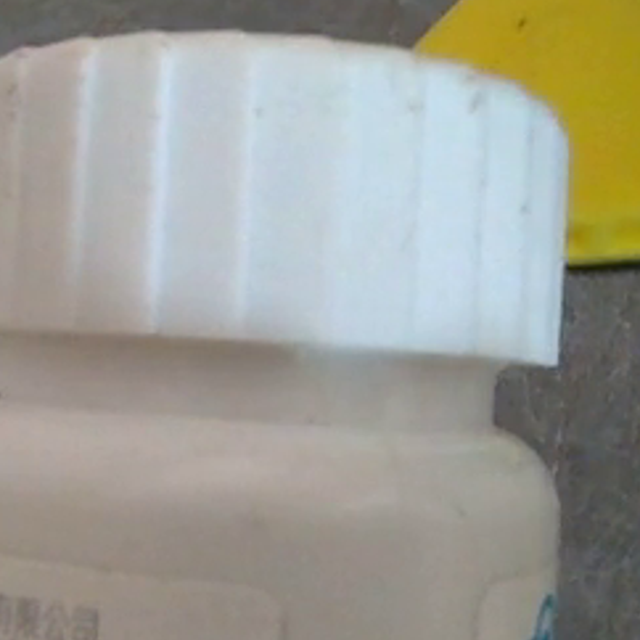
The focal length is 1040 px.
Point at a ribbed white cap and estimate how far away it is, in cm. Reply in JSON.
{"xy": [313, 191], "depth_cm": 5.7}
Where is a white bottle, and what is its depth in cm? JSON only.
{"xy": [220, 540], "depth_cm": 5.6}
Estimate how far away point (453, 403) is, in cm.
6.4
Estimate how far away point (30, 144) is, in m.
0.061
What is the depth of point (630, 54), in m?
0.132
